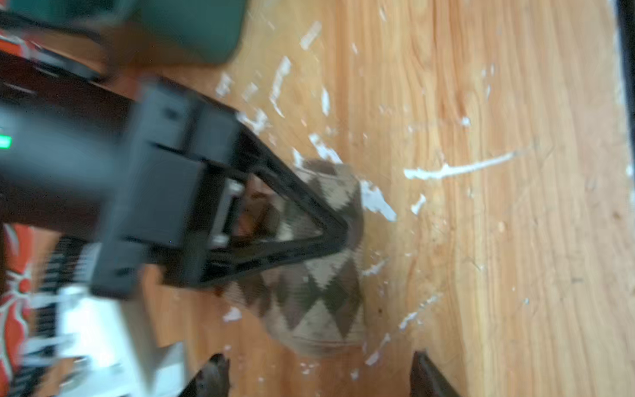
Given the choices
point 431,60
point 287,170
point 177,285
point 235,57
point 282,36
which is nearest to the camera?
point 177,285

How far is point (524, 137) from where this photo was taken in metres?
0.134

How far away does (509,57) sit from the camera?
0.457 feet

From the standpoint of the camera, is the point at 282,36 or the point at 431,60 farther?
the point at 282,36

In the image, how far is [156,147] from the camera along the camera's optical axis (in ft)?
0.283

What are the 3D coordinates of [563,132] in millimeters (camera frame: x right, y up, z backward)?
(106, 27, -127)

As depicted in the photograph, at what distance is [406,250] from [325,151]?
0.076m

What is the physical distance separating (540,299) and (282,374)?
6.23 inches

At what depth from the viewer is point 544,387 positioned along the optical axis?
0.412 ft

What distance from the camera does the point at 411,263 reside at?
6.20 inches

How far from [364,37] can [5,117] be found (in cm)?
16.9

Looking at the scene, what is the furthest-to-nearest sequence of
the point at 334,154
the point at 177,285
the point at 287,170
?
the point at 334,154
the point at 287,170
the point at 177,285

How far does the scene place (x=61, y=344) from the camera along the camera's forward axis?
0.114 m

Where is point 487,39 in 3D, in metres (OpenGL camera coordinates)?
(0.083, 0.073, -0.144)

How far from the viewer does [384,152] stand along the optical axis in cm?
16.9

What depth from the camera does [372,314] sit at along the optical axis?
167mm

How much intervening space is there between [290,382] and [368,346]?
0.066 metres

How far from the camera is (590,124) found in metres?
0.123

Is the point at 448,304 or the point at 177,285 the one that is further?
the point at 448,304

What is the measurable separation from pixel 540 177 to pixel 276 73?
0.173m

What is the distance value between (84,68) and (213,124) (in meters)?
0.063

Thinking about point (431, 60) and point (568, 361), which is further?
point (431, 60)

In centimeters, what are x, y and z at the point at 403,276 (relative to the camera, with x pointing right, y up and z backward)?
(4.7, -4.0, -15.9)
